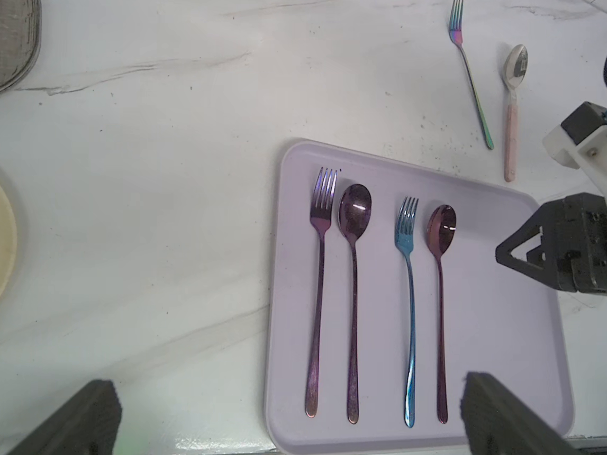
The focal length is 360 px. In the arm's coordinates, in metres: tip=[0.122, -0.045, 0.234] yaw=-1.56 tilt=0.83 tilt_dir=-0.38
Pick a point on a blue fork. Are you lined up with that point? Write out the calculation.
Blue fork: at (408, 213)
Spot straight below the gripper: (166, 327)
Gap right in the picture ≈ 0.258 m
Gap up in the picture ≈ 0.108 m
Picture right, in the arm's axes = (cos(yaw), sin(yaw)) = (cos(-1.56), sin(-1.56)) = (0.011, -1.000)
Picture up, in the arm's axes = (-sin(yaw), cos(yaw)) = (1.000, 0.011)
Move = gap right × picture right + gap up × picture up = 0.258 × (0.011, -1.000) + 0.108 × (1.000, 0.011) = (0.111, -0.257) m
Goal = tip + move = (0.122, -0.045) + (0.111, -0.257) = (0.233, -0.302) m
Distance to move = √(0.111² + (-0.257)²) = 0.280 m
Lined up (within 0.02 m)? 0.280 ≥ 0.02, so no
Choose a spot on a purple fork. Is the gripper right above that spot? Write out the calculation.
Purple fork: at (323, 193)
Spot straight below the gripper: (166, 327)
Gap right in the picture ≈ 0.149 m
Gap up in the picture ≈ 0.119 m
Picture right, in the arm's axes = (cos(yaw), sin(yaw)) = (cos(-1.56), sin(-1.56)) = (0.011, -1.000)
Picture up, in the arm's axes = (-sin(yaw), cos(yaw)) = (1.000, 0.011)
Move = gap right × picture right + gap up × picture up = 0.149 × (0.011, -1.000) + 0.119 × (1.000, 0.011) = (0.121, -0.148) m
Goal = tip + move = (0.122, -0.045) + (0.121, -0.148) = (0.243, -0.193) m
Distance to move = √(0.121² + (-0.148)²) = 0.191 m
Lined up (within 0.02 m)? 0.191 ≥ 0.02, so no
